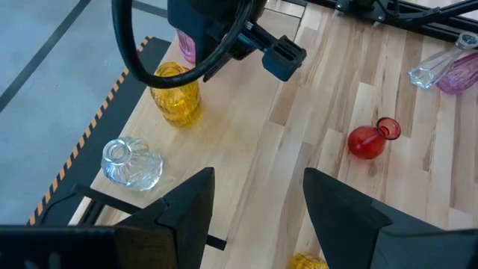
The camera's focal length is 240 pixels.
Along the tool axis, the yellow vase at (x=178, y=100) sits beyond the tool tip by 203 mm.
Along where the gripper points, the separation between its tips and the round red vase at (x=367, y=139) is 330 mm.
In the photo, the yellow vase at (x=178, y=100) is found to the left of the gripper.
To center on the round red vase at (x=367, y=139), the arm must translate right.
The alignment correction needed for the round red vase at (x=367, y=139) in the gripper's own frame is 229 mm right and 105 mm down.
